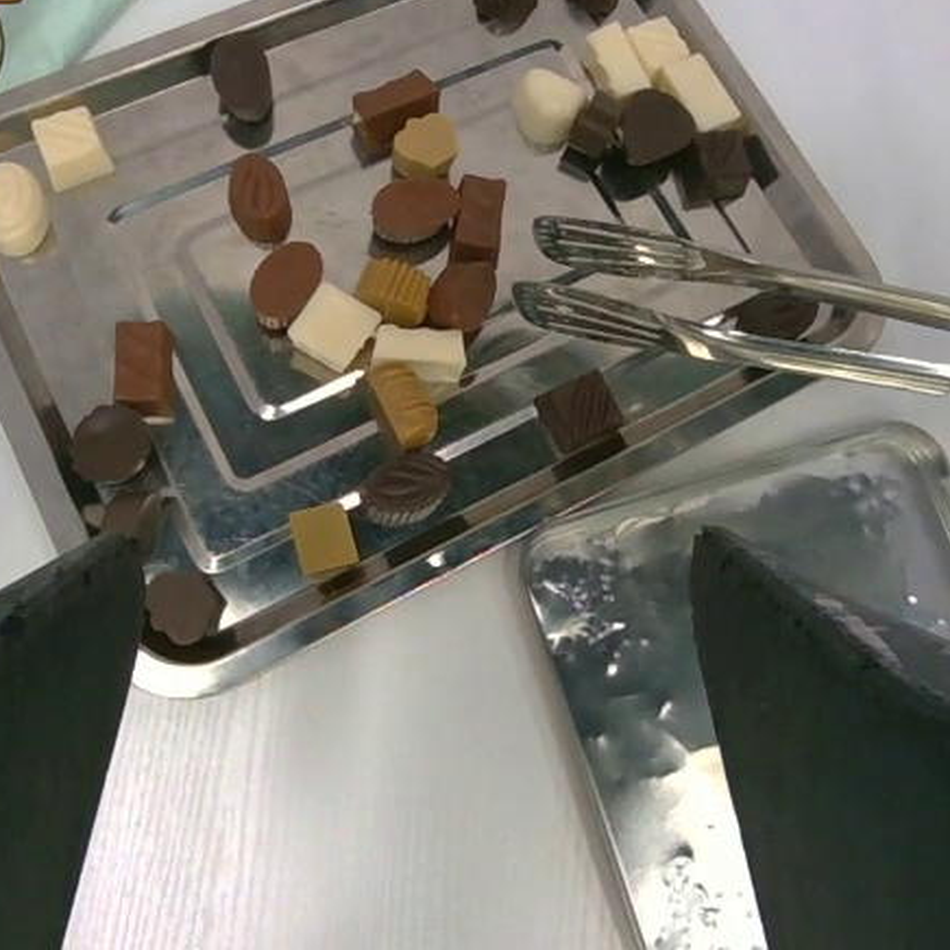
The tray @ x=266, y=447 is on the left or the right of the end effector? Left.
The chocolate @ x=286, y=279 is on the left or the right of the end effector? Left.
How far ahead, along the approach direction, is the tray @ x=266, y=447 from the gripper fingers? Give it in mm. 145 millimeters.
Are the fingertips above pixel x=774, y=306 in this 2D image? No.
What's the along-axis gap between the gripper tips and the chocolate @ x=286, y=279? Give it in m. 0.199 meters.
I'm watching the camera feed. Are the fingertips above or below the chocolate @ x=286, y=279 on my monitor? Below.
